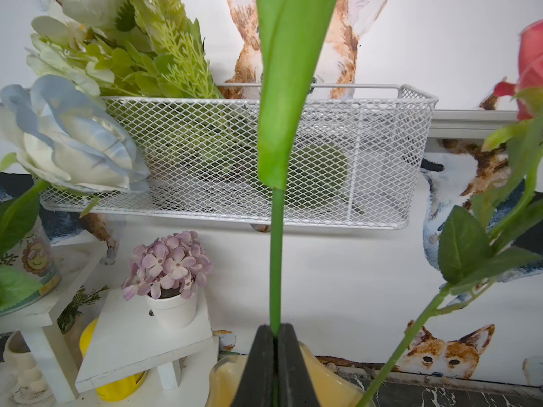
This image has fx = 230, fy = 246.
Camera-wise, point (108,117) or point (326,263), which is closer? Return JSON.
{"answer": "point (108,117)"}

Estimate how far from the lens point (184,204) is. [millimeters] Return JSON.
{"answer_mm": 231}

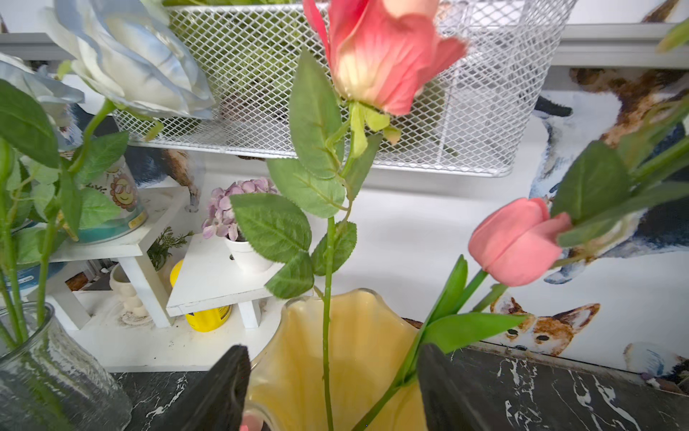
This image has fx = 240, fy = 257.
Camera-wise, the pink tulip bud at (519,240) or point (176,325), which is closer? Return JSON.
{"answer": "pink tulip bud at (519,240)"}

Estimate how far from the lens the creamy-yellow vase at (354,355) is. [millimeters] Return JSON.
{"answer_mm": 238}

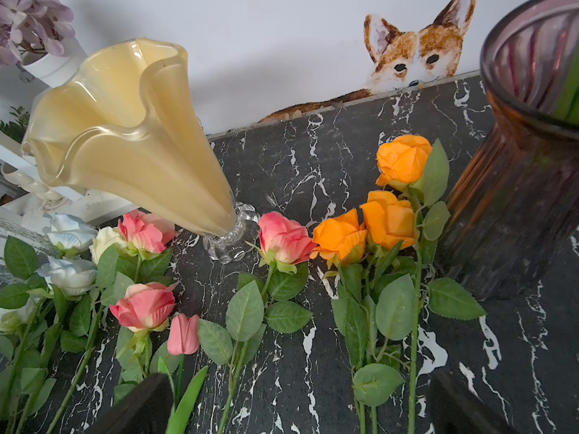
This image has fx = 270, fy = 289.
Camera-wise, the orange stems at (413,363) or the purple vase at (533,195), which is closer? Return JSON.
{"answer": "purple vase"}

Estimate how far from the lens point (492,76) is. [millimeters] Return JSON.
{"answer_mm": 128}

